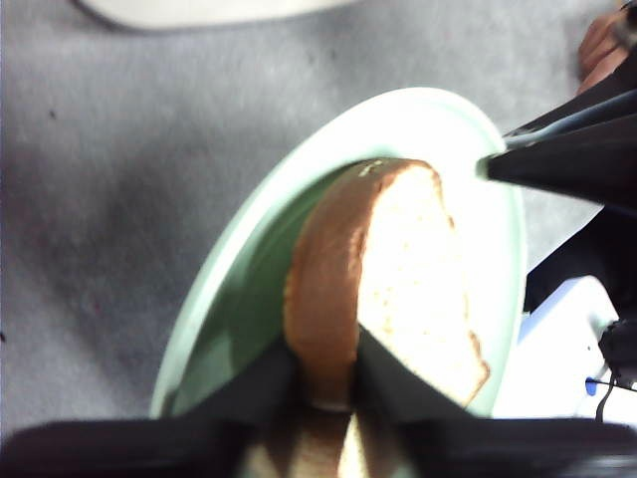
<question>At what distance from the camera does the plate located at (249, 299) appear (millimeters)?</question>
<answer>125 millimeters.</answer>
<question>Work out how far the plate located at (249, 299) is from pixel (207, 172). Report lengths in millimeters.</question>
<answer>191 millimeters.</answer>
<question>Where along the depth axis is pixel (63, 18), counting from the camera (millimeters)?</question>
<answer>274 millimeters.</answer>
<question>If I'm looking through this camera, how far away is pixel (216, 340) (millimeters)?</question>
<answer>117 millimeters.</answer>
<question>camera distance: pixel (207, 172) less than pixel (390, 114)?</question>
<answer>No.</answer>
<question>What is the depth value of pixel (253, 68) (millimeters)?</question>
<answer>335 millimeters.</answer>
